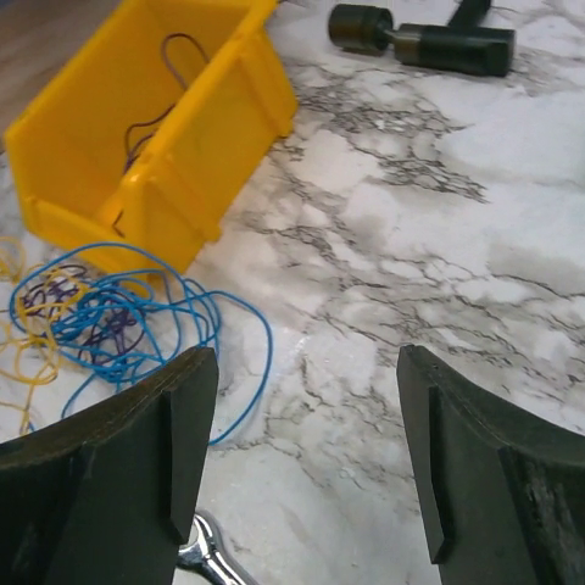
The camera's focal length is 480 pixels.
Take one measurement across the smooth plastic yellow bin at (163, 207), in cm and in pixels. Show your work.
Real size ≈ 13.3 cm
Opposite edges: (81, 50), (238, 192)
Size in the image = √((238 - 81)² + (192 - 50)²) = 212 px
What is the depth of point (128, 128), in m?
0.340
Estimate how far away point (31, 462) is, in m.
0.061
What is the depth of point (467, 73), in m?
0.309
